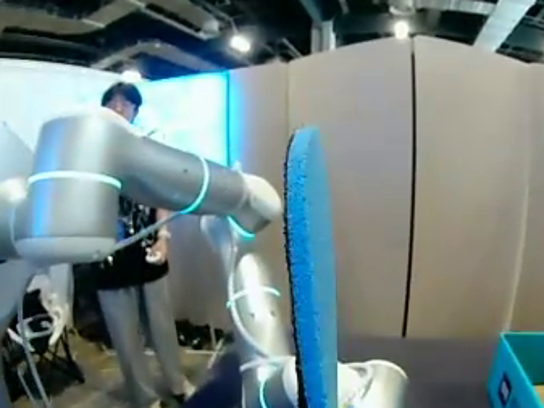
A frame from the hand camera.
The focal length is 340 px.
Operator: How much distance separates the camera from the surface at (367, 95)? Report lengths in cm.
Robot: roughly 160.5 centimetres
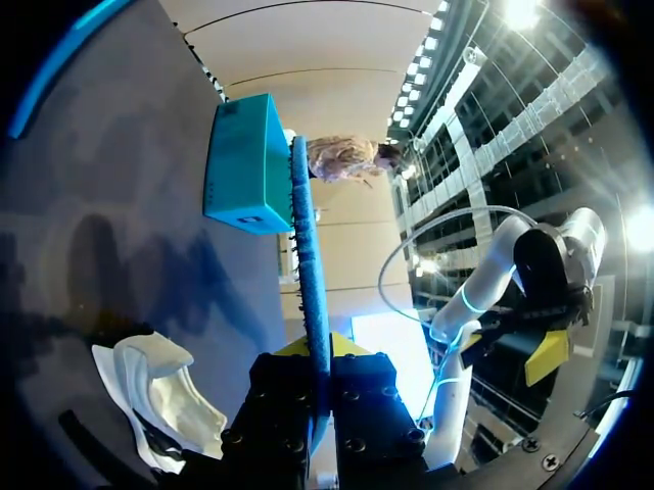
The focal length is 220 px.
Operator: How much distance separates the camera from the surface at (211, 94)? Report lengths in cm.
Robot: roughly 36.2 centimetres
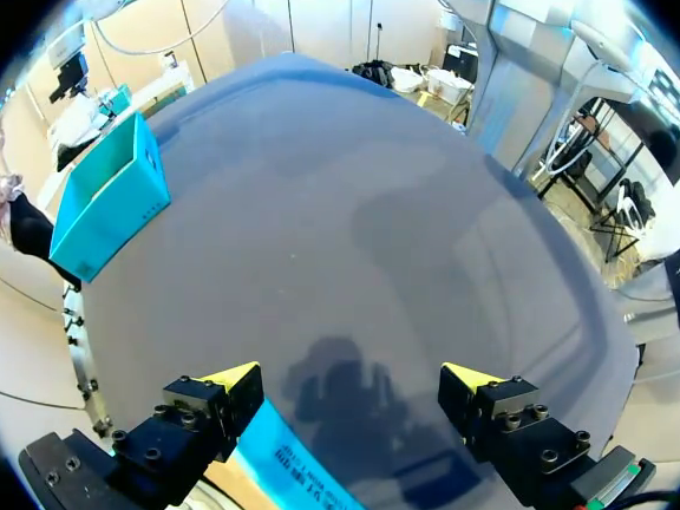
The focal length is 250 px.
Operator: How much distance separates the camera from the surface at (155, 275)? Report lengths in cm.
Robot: roughly 36.0 centimetres
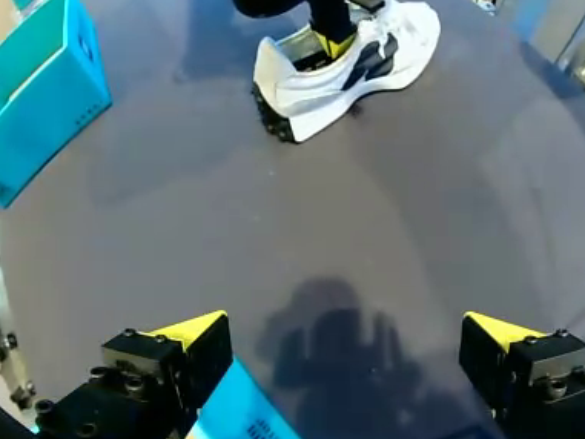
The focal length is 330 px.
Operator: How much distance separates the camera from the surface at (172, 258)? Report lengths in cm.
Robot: roughly 35.2 centimetres
